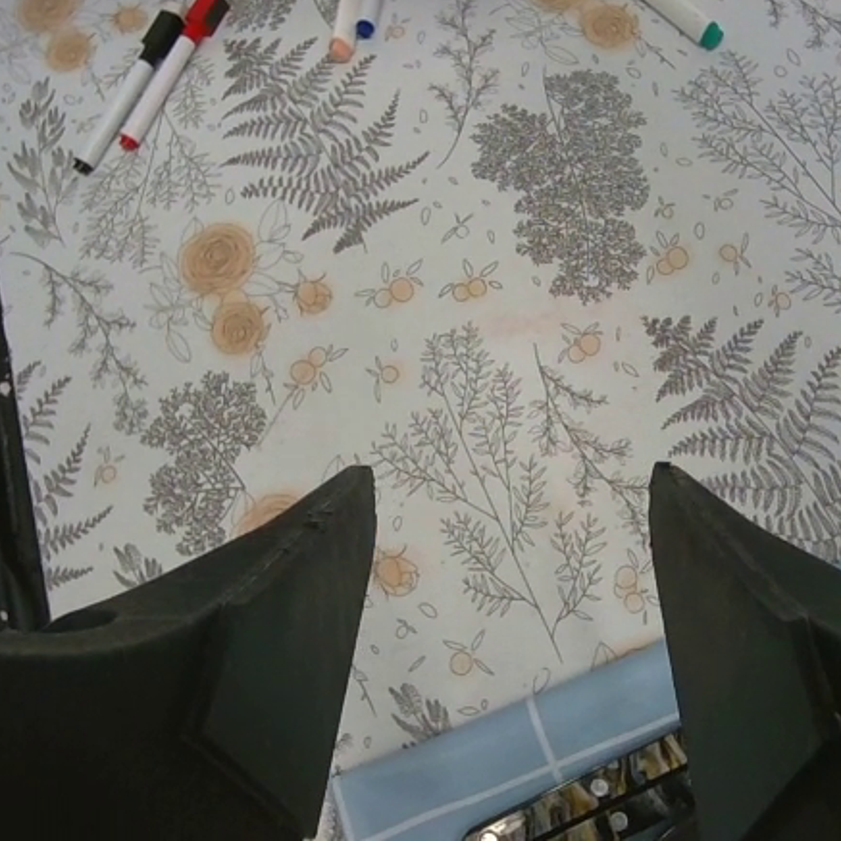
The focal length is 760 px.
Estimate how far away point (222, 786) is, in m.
0.074
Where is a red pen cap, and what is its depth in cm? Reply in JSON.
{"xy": [206, 12], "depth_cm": 41.4}
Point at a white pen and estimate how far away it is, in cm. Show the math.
Pixel: (164, 31)
Edge pixels: (76, 170), (175, 14)
Apparent size = √((175 - 76)² + (170 - 14)²) = 185 px
Physical size ≈ 10.3 cm
Distance = focal length × physical size / apparent size = 760 × 10.3 / 185 = 42.3 cm
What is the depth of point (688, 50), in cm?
39.2
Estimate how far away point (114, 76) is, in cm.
42.2
